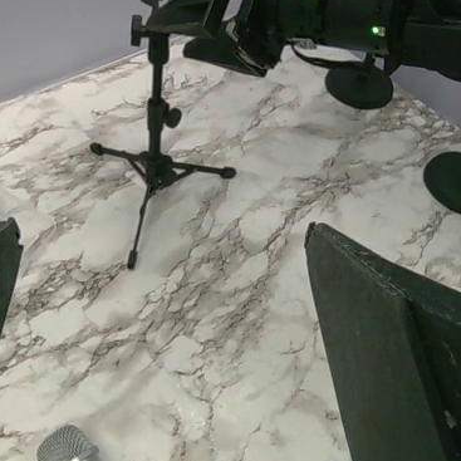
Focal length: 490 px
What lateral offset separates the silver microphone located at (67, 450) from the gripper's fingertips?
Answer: left by 9.0 cm
